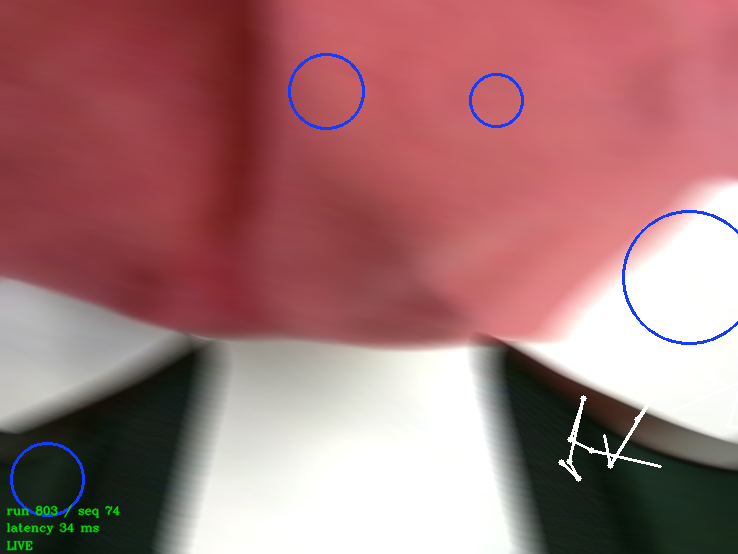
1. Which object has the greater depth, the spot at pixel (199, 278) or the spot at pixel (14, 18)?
the spot at pixel (199, 278)
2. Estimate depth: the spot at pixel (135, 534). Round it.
10 centimeters
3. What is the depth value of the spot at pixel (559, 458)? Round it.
10 centimeters
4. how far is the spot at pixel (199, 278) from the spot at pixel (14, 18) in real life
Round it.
7 centimeters
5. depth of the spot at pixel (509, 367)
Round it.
13 centimeters
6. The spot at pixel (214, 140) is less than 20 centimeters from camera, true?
yes
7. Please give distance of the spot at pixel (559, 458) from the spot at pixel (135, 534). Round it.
8 centimeters
